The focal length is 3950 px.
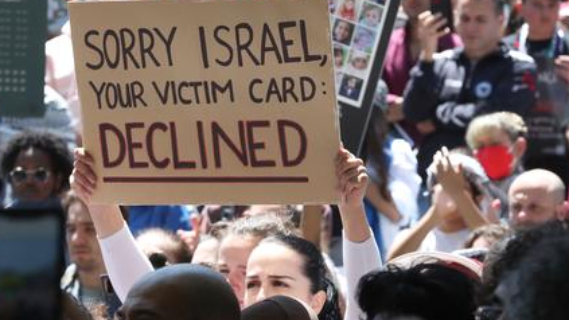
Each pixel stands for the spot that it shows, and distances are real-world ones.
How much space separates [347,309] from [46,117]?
939 cm

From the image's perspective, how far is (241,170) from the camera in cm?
1169

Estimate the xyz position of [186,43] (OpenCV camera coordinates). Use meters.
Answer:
(-0.29, -0.35, 11.85)

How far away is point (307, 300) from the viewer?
1257 centimetres

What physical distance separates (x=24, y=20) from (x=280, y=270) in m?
8.49

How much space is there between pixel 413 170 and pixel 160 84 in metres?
6.51

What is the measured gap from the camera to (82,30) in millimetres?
11975

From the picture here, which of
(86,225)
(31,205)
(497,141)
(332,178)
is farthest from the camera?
(497,141)

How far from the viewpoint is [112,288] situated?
13362 mm

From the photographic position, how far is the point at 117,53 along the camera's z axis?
12.0 metres

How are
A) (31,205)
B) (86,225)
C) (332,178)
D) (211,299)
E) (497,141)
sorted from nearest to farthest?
(31,205), (211,299), (332,178), (86,225), (497,141)

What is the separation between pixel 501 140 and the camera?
58.7 feet

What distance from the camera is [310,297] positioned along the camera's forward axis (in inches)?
496

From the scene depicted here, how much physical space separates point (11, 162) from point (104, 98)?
4910mm

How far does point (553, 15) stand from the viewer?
21614 millimetres

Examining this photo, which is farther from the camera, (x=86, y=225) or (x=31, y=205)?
(x=86, y=225)

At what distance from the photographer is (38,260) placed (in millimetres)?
5289

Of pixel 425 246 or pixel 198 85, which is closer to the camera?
pixel 198 85

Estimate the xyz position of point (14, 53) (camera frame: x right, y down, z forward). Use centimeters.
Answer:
(-140, -55, 2048)

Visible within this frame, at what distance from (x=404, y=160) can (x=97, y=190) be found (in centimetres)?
665

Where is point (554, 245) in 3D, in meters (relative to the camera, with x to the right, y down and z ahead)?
(0.51, 0.16, 7.50)

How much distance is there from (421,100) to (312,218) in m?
4.17
